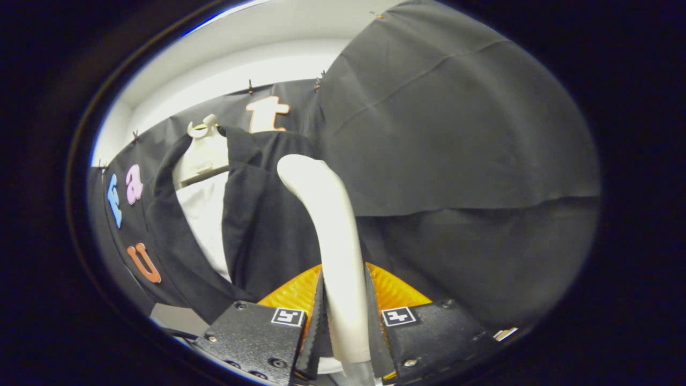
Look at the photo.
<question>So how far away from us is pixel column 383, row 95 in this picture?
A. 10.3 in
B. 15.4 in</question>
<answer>B</answer>
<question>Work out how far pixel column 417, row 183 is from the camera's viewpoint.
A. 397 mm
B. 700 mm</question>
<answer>A</answer>
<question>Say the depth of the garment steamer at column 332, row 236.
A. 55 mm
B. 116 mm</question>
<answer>B</answer>
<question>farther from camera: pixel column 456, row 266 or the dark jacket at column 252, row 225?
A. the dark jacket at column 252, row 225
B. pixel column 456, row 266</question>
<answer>B</answer>
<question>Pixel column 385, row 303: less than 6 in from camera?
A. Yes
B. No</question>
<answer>A</answer>
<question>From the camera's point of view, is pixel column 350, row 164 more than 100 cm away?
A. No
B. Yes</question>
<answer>A</answer>
